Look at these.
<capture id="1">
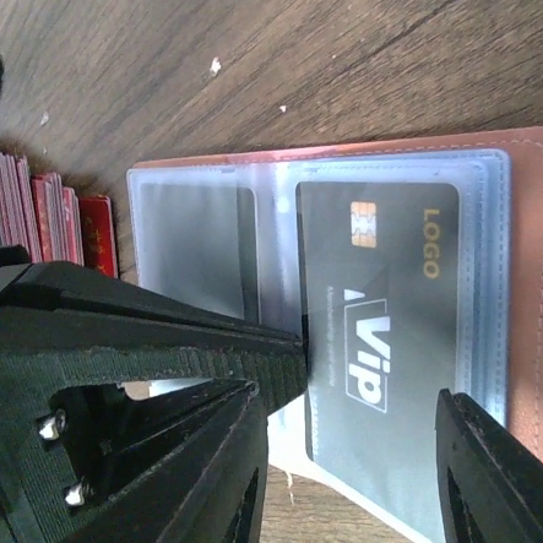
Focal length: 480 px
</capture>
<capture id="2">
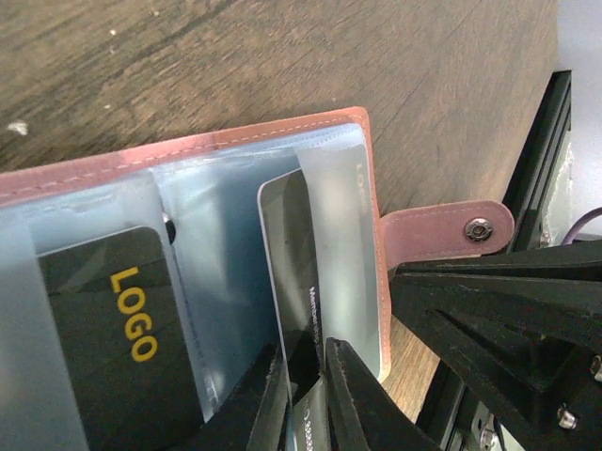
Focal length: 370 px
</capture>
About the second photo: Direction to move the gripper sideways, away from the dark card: right.
